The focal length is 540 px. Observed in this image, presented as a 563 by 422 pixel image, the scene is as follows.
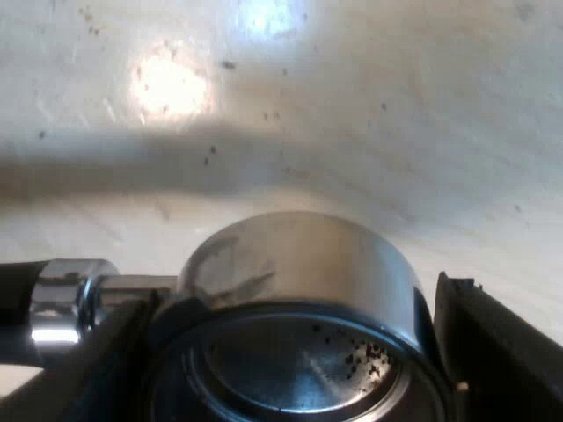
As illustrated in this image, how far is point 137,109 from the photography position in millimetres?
167

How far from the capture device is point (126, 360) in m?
0.10

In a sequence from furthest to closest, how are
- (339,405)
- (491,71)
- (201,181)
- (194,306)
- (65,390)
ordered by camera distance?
1. (201,181)
2. (491,71)
3. (339,405)
4. (194,306)
5. (65,390)

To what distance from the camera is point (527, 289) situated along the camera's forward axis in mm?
185

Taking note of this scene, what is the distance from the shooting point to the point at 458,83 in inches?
6.05

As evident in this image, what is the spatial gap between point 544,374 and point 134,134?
0.14 m

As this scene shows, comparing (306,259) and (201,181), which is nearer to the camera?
(306,259)

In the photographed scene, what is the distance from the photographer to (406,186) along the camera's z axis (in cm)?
17.0

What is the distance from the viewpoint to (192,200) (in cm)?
18.0

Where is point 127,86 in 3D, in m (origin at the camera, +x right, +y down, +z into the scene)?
(-0.049, -0.041, 0.163)

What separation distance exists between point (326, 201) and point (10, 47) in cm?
10.6

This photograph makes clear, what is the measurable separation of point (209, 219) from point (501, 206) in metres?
0.10

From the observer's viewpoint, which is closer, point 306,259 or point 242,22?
point 306,259

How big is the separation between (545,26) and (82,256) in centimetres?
16.5

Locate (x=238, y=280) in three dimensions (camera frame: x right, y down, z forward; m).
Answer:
(-0.010, 0.011, 0.102)

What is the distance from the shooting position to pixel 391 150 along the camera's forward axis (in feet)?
0.54

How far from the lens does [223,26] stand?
15.2cm

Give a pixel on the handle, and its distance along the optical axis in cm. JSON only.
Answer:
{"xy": [62, 303], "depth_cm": 11.7}
